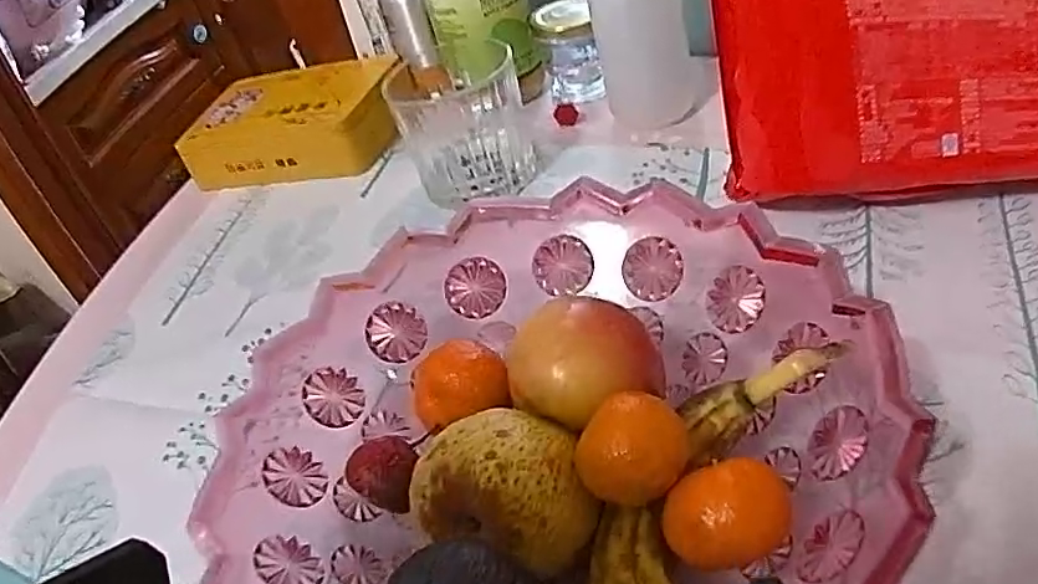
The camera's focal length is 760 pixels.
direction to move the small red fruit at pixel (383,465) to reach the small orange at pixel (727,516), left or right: right
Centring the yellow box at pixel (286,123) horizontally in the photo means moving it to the right.
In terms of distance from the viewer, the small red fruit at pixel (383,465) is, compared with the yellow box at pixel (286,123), closer.
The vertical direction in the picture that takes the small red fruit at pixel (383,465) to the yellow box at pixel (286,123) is up.
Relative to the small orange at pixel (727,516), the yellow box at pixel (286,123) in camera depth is farther.
